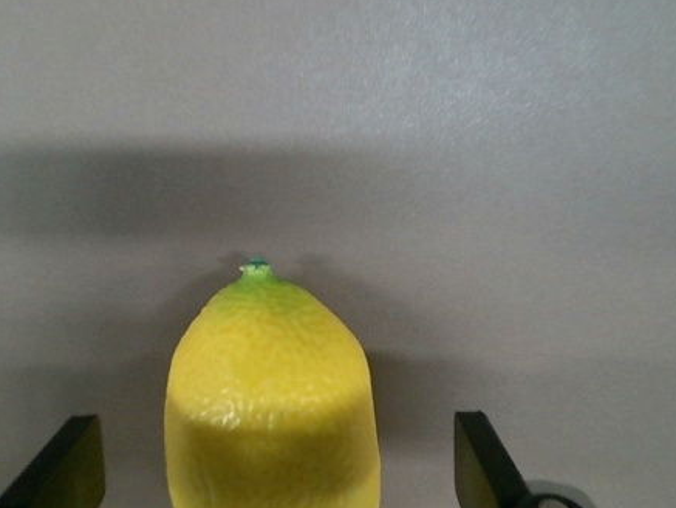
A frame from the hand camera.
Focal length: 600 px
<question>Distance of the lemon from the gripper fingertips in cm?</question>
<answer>2.1</answer>
